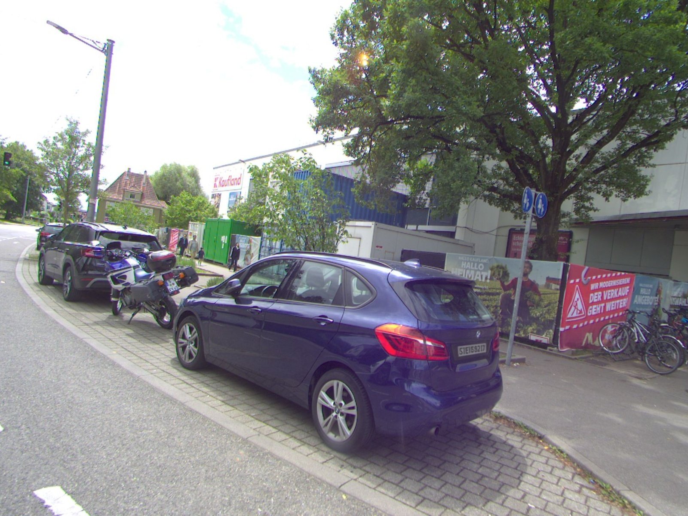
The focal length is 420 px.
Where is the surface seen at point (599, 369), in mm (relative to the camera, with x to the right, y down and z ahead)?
(5140, 2148, 8143)

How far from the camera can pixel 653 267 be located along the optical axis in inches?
727

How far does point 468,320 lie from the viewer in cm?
360

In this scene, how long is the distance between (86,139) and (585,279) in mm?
20514

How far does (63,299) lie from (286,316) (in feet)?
25.4

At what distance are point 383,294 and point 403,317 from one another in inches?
10.3

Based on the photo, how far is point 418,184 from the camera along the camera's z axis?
23666 mm

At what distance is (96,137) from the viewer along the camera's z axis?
58.9 ft

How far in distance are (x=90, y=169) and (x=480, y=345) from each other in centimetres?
2109

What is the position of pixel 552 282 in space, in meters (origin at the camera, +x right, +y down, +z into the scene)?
(4.86, 0.54, 9.55)

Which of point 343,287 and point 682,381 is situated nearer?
point 343,287

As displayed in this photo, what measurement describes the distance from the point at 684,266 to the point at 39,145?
28.0 meters

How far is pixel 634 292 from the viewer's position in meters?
11.2

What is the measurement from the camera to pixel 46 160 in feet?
64.7

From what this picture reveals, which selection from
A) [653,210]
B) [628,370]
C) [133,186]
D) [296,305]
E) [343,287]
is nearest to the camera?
[343,287]

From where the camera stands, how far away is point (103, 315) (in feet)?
26.9

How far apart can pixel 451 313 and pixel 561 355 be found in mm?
6637

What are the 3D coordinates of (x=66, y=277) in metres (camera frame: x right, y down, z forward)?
(-5.90, 0.42, 9.48)

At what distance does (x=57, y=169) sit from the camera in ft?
62.3

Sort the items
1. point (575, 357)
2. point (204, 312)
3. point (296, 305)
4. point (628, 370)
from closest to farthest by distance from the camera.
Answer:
point (296, 305) < point (204, 312) < point (628, 370) < point (575, 357)

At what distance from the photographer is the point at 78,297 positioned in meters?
9.13

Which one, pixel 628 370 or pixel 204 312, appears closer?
pixel 204 312
